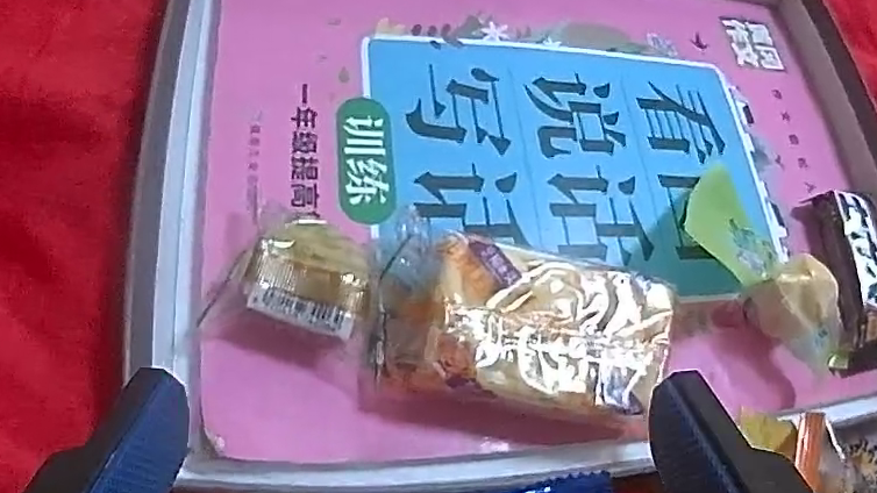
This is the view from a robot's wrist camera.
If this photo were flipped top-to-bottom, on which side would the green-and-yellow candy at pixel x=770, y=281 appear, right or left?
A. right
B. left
A
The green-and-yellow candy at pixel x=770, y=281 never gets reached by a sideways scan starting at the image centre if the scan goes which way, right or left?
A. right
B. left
B
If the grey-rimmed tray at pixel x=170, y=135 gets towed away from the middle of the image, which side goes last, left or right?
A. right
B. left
A
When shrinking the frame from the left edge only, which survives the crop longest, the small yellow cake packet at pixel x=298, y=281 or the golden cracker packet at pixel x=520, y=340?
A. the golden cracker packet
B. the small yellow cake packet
A
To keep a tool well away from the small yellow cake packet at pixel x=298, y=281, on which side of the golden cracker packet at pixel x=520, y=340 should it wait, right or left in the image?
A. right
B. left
A
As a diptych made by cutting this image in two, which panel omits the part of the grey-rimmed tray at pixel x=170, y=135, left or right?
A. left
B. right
B
